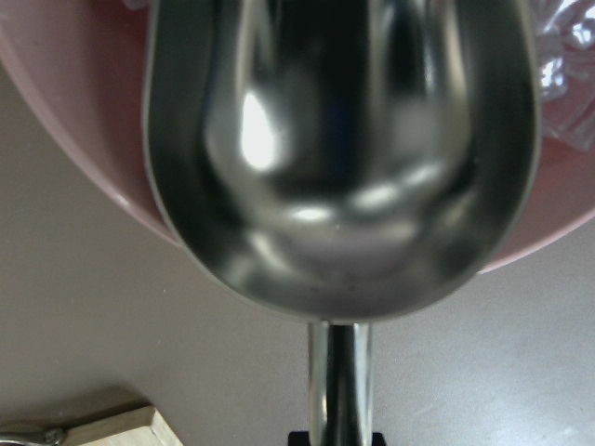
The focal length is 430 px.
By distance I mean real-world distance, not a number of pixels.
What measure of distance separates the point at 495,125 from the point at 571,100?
0.130 ft

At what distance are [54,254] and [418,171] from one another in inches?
7.67

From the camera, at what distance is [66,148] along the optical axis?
0.120m

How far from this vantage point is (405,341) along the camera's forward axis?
28.7 cm

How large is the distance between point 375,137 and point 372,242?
29mm

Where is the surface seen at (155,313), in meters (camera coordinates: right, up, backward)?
(-0.083, -0.054, -0.251)

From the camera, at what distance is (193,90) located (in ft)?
0.364

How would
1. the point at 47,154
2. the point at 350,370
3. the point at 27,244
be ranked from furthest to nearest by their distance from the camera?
the point at 27,244
the point at 47,154
the point at 350,370

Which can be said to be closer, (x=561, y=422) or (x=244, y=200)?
(x=244, y=200)

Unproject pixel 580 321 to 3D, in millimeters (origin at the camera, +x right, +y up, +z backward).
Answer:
(198, -70, -300)

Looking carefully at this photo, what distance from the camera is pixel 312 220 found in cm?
12.0

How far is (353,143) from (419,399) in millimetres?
263

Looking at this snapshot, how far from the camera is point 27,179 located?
0.668 ft

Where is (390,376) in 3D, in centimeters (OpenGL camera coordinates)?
(6.4, -10.9, -30.2)

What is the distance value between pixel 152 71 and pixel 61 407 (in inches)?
10.19

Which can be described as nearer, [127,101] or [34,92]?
[34,92]

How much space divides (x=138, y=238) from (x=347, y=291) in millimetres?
148

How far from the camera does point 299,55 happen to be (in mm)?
114

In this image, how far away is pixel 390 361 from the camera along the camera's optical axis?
0.294m

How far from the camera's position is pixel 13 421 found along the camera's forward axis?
27.7cm

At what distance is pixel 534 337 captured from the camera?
0.302 metres

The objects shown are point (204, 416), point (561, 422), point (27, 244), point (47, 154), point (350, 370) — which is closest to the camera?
point (350, 370)

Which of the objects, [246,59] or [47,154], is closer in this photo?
[246,59]
